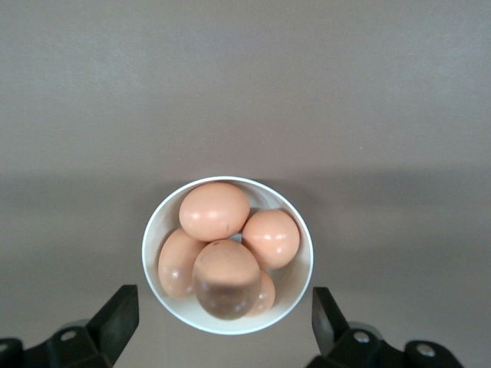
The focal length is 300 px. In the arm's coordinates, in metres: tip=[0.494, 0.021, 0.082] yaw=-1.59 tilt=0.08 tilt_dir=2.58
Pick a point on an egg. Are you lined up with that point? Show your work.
Egg: at (225, 271)
Spot straight below the gripper: (230, 280)
Gap right in the image ~ -0.002 m
Gap up in the image ~ 0.004 m
Image right, in the arm's axes = (cos(yaw), sin(yaw)) = (cos(-1.59), sin(-1.59)) = (-0.019, -1.000)
Image up, in the arm's axes = (-sin(yaw), cos(yaw)) = (1.000, -0.019)
Move = gap right * image right + gap up * image up = -0.002 * (-0.019, -1.000) + 0.004 * (1.000, -0.019) = (0.004, 0.002) m
Goal = tip + move = (0.494, 0.021) + (0.004, 0.002) = (0.498, 0.023) m
Distance to move = sqrt(0.004**2 + 0.002**2) = 0.004 m
Lined up (within 0.02 m)? 0.004 < 0.02, so yes
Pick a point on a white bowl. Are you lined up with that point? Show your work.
White bowl: at (292, 277)
Spot straight below the gripper: (230, 280)
Gap right in the image ~ 0.042 m
Gap up in the image ~ -0.020 m
Image right, in the arm's axes = (cos(yaw), sin(yaw)) = (cos(-1.59), sin(-1.59)) = (-0.019, -1.000)
Image up, in the arm's axes = (-sin(yaw), cos(yaw)) = (1.000, -0.019)
Move = gap right * image right + gap up * image up = 0.042 * (-0.019, -1.000) + (-0.020) * (1.000, -0.019) = (-0.021, -0.042) m
Goal = tip + move = (0.494, 0.021) + (-0.021, -0.042) = (0.473, -0.021) m
Distance to move = sqrt((-0.021)**2 + (-0.042)**2) = 0.047 m
Lined up (within 0.02 m)? 0.047 >= 0.02, so no
